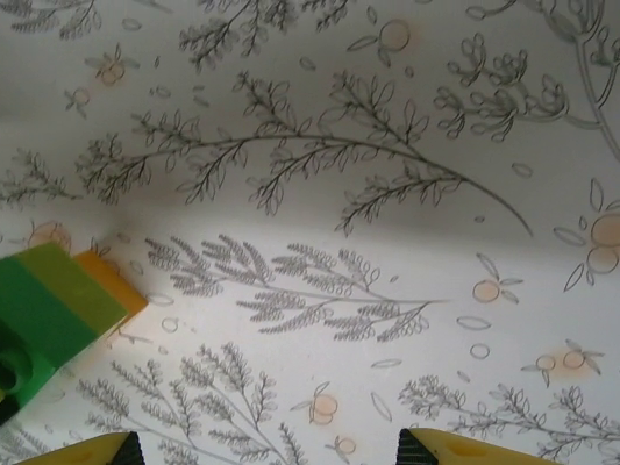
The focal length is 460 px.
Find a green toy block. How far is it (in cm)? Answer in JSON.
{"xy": [50, 264], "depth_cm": 14.6}
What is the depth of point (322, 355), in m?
0.174
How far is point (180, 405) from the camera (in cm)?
19.1
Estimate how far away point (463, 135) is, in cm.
14.5
